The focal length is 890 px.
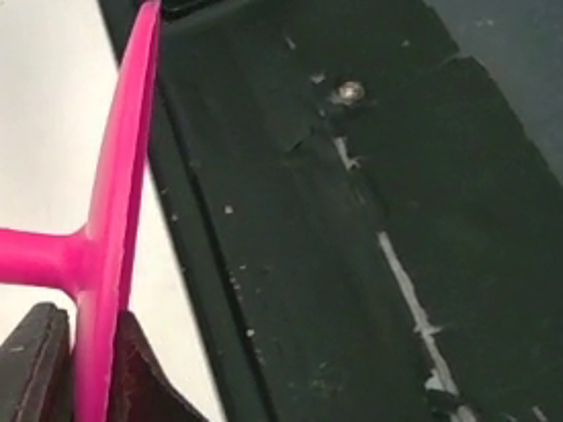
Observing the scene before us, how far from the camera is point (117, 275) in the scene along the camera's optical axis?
0.113m

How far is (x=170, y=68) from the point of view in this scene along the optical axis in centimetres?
42.3

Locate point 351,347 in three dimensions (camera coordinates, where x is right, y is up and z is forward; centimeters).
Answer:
(2.4, -5.0, 33.7)

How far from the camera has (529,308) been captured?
337 mm

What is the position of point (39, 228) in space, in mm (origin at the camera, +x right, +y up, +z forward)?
(-108, -8, 385)

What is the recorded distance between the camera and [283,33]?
42.3 centimetres

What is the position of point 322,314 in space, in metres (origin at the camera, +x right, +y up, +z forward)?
(0.014, -0.039, 0.346)

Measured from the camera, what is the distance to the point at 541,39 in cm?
40.3

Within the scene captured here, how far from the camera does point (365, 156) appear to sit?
0.381 meters

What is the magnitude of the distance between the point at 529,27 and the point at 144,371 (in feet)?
1.100

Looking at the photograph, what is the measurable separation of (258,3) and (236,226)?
0.125 metres

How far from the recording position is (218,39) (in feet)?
1.402

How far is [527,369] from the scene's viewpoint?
0.325m

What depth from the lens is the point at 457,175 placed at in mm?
371

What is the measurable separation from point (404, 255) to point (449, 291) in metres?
0.022

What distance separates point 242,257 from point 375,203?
5.7cm
